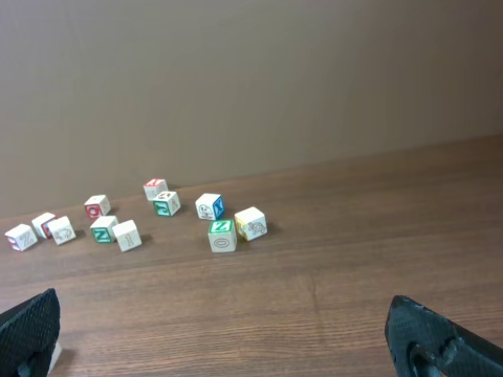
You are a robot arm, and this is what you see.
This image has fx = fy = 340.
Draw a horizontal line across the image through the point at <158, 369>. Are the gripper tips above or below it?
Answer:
Above.
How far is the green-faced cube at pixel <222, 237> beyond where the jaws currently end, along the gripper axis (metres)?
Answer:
0.295 m.
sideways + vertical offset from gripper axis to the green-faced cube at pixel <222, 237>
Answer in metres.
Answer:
0.002 m to the left and 0.165 m down.
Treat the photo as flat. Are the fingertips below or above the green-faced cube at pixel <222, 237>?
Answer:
Below.
